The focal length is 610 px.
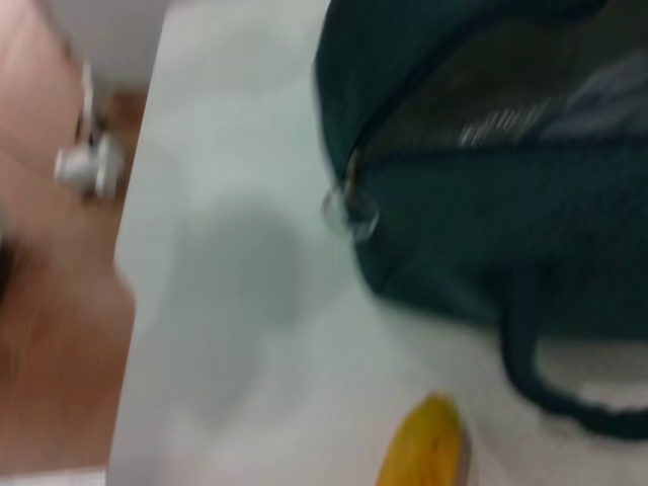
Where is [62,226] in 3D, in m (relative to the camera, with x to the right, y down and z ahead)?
(-0.721, -0.050, 1.661)

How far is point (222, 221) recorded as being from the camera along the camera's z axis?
0.425 m

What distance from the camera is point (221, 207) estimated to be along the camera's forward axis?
0.432 meters

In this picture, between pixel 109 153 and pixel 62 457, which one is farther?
pixel 109 153

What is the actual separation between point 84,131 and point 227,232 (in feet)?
5.010

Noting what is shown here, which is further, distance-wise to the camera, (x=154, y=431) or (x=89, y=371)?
(x=89, y=371)

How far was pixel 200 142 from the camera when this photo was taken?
0.473 metres

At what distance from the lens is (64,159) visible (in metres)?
1.719

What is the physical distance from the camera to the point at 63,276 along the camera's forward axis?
1.559 meters

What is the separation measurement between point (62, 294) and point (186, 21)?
1136mm

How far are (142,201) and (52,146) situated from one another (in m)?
1.581

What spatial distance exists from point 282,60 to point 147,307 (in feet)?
0.791

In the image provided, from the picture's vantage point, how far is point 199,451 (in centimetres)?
33.8

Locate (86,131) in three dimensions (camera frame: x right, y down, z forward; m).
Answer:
(-0.693, -0.323, 1.755)

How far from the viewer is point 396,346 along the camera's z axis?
13.78 inches

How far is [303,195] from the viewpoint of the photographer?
0.428 meters

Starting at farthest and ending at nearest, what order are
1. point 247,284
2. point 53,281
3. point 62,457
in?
point 53,281
point 62,457
point 247,284

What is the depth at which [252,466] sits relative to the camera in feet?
1.074

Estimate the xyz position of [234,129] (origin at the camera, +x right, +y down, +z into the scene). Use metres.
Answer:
(-0.075, -0.090, 0.476)

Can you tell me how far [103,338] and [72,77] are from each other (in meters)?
1.010

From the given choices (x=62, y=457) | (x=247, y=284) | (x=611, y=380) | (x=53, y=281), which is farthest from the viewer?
(x=53, y=281)

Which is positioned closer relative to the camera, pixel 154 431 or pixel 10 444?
pixel 154 431

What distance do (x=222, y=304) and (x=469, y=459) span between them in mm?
173
